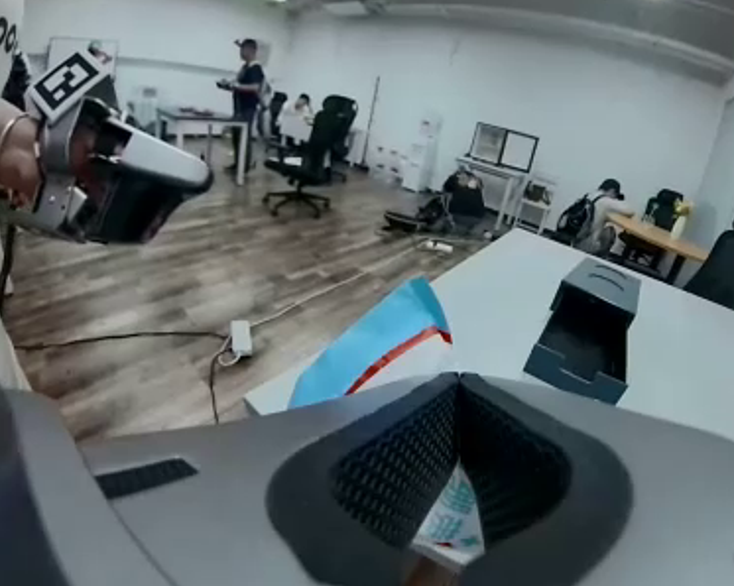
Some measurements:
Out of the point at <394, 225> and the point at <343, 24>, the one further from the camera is the point at <343, 24>.
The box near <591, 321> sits 46 centimetres from the camera.
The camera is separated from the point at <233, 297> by 166 centimetres.
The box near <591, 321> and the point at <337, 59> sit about 604 centimetres from each other.
